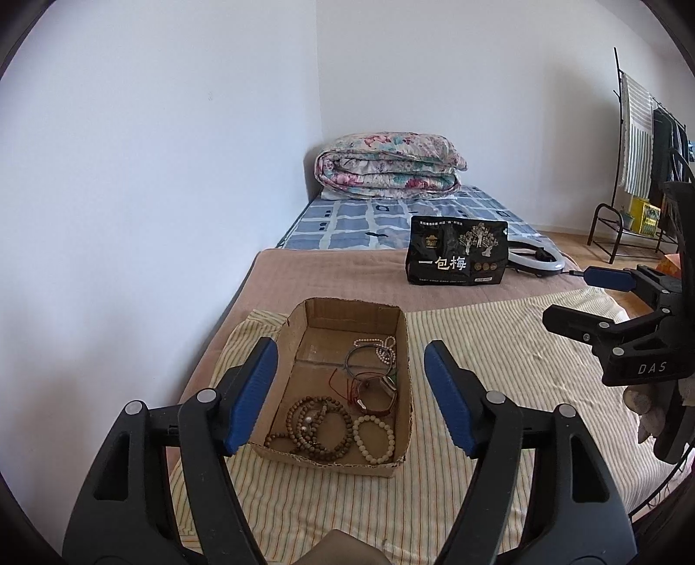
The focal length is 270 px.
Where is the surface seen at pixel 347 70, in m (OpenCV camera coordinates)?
(-0.006, -1.287, 1.333)

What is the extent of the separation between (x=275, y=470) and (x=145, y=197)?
0.40m

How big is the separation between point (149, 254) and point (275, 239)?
0.55 meters

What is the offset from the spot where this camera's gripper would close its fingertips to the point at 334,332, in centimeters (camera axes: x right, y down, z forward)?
(-2.4, 6.4, 32.1)

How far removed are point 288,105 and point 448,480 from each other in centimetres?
115.5

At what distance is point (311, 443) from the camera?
0.27 metres

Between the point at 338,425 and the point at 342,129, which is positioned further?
the point at 342,129

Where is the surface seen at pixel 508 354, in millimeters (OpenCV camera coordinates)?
(273, 137, 385)

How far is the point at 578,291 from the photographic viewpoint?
0.50 metres

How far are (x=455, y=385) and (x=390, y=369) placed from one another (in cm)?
30.9

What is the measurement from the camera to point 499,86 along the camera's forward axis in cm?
127.0

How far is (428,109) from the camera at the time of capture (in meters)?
1.43

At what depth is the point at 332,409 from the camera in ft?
1.04

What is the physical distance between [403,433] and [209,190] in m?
0.52

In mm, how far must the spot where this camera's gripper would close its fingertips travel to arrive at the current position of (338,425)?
231

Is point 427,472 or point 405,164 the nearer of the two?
point 427,472

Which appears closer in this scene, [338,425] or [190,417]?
[190,417]

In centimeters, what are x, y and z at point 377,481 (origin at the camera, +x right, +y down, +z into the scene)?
(3.3, 23.8, 24.0)

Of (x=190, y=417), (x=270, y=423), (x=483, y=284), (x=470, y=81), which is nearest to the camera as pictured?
(x=190, y=417)

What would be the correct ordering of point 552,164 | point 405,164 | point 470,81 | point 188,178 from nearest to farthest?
point 188,178 → point 405,164 → point 470,81 → point 552,164

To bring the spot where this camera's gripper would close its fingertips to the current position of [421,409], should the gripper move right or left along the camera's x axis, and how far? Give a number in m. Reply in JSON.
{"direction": "right", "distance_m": 0.099}

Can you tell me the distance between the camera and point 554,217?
5.531 feet

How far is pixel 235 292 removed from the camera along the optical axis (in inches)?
23.08

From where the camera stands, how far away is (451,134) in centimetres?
149.7

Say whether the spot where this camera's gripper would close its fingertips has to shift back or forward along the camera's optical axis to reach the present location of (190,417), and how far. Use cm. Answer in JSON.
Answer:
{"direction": "back", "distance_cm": 6.7}

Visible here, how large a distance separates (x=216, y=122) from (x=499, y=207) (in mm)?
1290

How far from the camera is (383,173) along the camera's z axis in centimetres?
122.3
